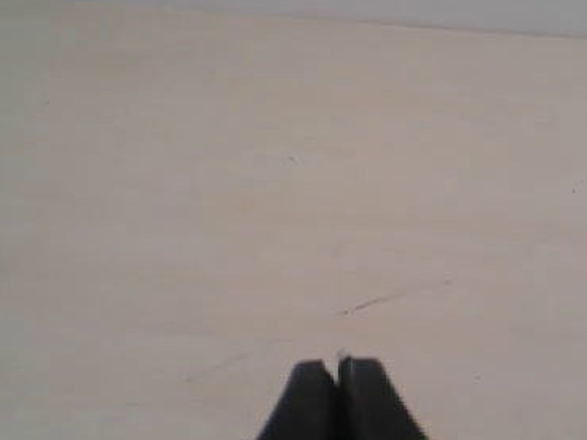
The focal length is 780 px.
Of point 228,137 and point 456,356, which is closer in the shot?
point 456,356

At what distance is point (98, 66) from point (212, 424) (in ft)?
1.13

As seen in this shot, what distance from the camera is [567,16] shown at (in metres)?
0.65

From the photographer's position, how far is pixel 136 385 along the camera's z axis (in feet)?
1.11

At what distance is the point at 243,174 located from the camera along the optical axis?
1.557 ft

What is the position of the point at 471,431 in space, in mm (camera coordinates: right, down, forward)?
(73, 87, 322)

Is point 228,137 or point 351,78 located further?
point 351,78

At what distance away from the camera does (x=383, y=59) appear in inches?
24.12

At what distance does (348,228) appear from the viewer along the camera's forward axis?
434 mm

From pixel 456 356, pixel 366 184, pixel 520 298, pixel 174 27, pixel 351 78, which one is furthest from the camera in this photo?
pixel 174 27

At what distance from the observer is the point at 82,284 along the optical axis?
0.39m

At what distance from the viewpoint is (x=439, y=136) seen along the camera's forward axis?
0.52 metres

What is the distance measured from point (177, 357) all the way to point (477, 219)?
0.19 m

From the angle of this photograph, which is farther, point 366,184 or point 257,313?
point 366,184

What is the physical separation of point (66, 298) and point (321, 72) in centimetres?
28.7

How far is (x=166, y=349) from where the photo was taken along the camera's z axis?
356 mm

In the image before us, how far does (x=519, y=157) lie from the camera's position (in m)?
0.50

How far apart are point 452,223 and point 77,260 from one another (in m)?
0.20

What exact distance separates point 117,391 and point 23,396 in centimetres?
3.8

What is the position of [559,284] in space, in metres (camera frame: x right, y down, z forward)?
(0.137, 0.033, 0.400)

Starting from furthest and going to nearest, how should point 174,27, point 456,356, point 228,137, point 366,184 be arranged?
1. point 174,27
2. point 228,137
3. point 366,184
4. point 456,356

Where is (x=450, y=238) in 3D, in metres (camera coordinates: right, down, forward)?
(0.087, 0.010, 0.429)

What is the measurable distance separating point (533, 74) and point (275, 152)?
234 millimetres
